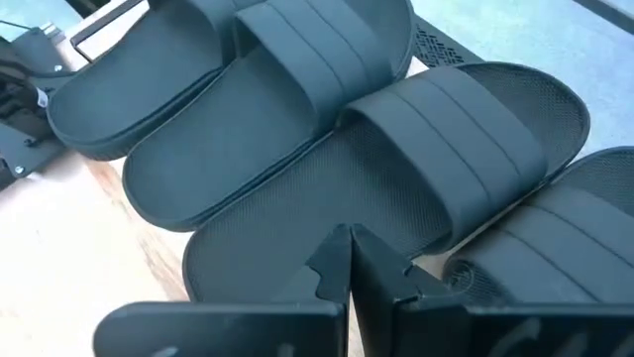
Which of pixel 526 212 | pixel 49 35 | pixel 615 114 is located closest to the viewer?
pixel 526 212

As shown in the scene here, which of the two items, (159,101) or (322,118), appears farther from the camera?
(159,101)

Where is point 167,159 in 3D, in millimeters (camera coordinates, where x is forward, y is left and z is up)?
(202, 95, 14)

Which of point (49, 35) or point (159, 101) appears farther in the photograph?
point (49, 35)

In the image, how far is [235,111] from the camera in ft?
0.686

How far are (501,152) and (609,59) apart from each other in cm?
169.7

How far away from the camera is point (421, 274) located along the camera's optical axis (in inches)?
2.74

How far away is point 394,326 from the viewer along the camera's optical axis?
0.061m

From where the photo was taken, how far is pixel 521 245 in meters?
0.153

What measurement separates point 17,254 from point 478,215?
50.4 centimetres

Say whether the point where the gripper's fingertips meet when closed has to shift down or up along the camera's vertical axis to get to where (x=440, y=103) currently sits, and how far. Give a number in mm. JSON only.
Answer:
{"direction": "up", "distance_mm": 60}

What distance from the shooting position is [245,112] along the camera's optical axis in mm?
208

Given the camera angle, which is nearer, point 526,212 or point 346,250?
point 346,250

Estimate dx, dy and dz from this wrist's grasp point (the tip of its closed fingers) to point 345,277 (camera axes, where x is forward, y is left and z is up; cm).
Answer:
(-4.1, 0.5, -0.2)

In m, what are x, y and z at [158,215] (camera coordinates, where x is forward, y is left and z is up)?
(0.193, 0.096, -0.021)

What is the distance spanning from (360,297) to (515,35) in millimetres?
1735

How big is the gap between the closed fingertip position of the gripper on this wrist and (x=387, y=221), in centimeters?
7.8

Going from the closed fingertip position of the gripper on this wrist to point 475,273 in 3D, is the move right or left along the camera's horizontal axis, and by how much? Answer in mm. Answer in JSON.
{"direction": "right", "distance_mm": 67}

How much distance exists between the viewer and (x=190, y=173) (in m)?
0.199

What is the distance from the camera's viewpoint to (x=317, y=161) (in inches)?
7.77

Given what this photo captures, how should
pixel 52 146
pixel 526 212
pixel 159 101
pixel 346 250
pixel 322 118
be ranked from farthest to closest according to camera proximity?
pixel 52 146 → pixel 159 101 → pixel 322 118 → pixel 526 212 → pixel 346 250

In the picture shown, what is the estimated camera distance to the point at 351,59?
0.188 meters

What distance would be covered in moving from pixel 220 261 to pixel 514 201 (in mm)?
163

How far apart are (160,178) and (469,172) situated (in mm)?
177

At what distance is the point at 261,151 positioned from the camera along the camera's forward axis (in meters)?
0.201

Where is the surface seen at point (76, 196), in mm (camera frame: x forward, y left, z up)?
(405, 306, -20)

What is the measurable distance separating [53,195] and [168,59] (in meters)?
0.302
